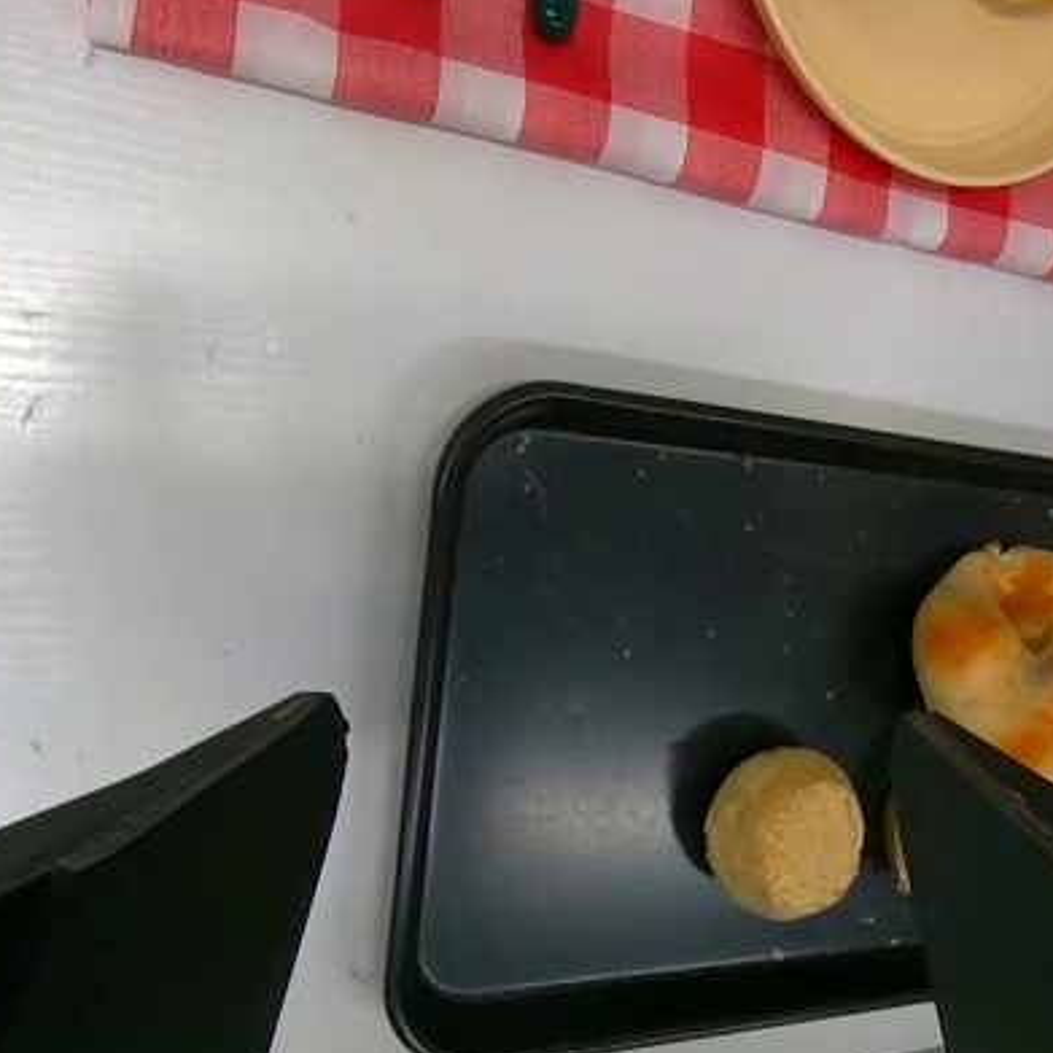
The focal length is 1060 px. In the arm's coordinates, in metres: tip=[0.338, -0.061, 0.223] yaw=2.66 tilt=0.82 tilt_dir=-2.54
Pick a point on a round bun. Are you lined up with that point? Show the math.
Round bun: at (782, 830)
Going straight down, the gripper lands at: (337, 549)
Offset right in the picture ≈ 0.148 m
Offset up in the picture ≈ -0.108 m
Picture right, in the arm's axes = (cos(yaw), sin(yaw)) = (cos(2.66), sin(2.66)) = (-0.886, 0.463)
Picture up, in the arm's axes = (-sin(yaw), cos(yaw)) = (-0.463, -0.886)
Move = offset right × picture right + offset up × picture up = 0.148 × (-0.886, 0.463) + (-0.108) × (-0.463, -0.886) = (-0.081, 0.164) m
New position = tip + move = (0.338, -0.061) + (-0.081, 0.164) = (0.257, 0.103) m
Distance to move = √((-0.081)² + 0.164²) = 0.183 m
Lined up (within 0.02 m)? 0.183 ≥ 0.02, so no
